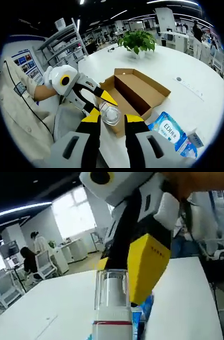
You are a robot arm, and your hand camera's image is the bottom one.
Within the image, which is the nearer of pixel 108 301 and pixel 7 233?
pixel 108 301

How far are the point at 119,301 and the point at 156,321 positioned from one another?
1.034 feet

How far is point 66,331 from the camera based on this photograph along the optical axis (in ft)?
1.418

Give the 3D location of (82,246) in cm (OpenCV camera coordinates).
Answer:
(-93.9, -34.2, 483.5)

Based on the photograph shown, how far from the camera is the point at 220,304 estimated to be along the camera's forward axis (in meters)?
0.981

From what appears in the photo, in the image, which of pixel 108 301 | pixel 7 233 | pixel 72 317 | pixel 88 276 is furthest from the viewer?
pixel 7 233

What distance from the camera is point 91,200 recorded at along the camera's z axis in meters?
4.543

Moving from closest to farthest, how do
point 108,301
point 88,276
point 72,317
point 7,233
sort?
point 108,301 < point 72,317 < point 88,276 < point 7,233

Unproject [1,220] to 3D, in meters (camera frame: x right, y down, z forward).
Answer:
(-3.699, -1.495, 4.092)

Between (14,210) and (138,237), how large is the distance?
5.057 metres

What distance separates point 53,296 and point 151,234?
0.790 meters

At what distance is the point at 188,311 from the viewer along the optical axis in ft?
1.165

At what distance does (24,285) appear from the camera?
10.797ft

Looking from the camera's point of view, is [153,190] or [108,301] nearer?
[108,301]

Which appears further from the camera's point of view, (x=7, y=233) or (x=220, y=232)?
(x=7, y=233)

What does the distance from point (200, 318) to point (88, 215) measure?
478.3cm

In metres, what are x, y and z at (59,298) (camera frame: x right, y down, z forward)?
(-0.266, 0.205, 0.710)

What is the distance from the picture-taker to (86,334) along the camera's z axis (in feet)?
1.284

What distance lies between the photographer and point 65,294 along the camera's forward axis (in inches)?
28.81

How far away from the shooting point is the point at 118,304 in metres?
0.100

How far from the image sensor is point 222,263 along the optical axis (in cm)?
97.1

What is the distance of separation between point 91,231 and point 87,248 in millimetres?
590

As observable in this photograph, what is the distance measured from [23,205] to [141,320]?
516.9cm
